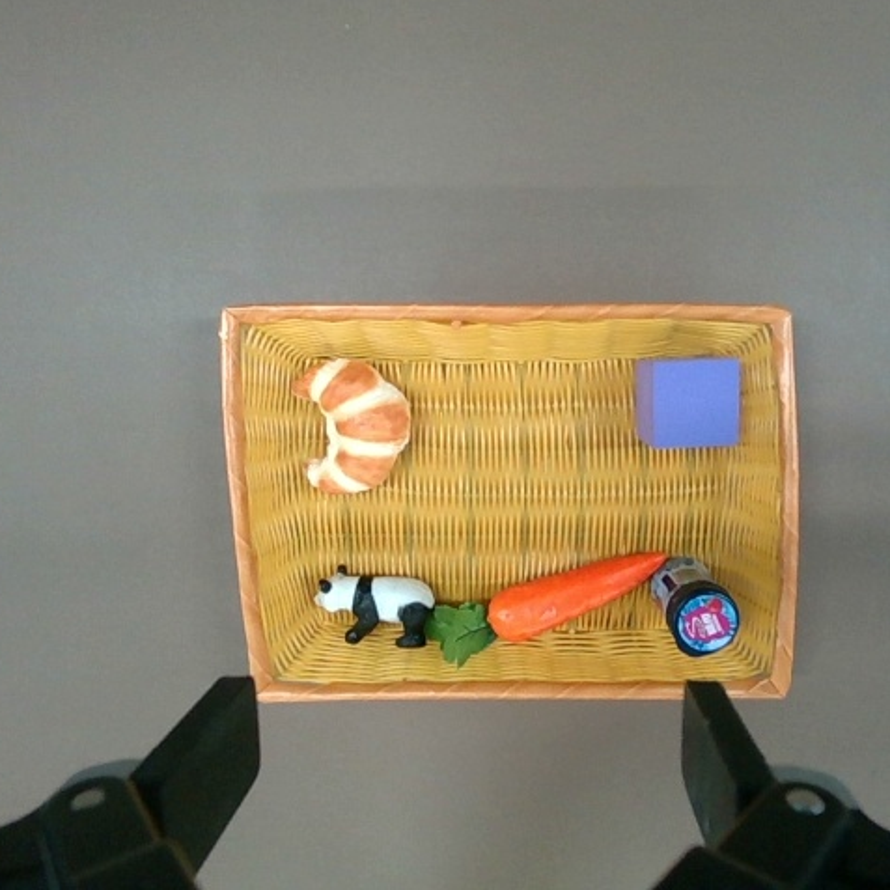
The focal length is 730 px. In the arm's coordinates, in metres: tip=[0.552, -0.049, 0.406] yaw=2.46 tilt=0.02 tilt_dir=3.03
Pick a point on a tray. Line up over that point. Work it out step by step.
Tray: pixel (528, 478)
Going straight down, the gripper lands at: (495, 489)
Gap right in the image ≈ 0.026 m
Gap up in the image ≈ 0.008 m
Image right, in the arm's axes = (cos(yaw), sin(yaw)) = (cos(2.46), sin(2.46)) = (-0.777, 0.630)
Image up, in the arm's axes = (-sin(yaw), cos(yaw)) = (-0.630, -0.777)
Move = gap right × image right + gap up × image up = 0.026 × (-0.777, 0.630) + 0.008 × (-0.630, -0.777) = (-0.025, 0.010) m
Target = tip + move = (0.552, -0.049) + (-0.025, 0.010) = (0.527, -0.039) m
Distance to move = √((-0.025)² + 0.010²) = 0.027 m
Lined up to begin with (within 0.02 m)? 0.027 ≥ 0.02, so no
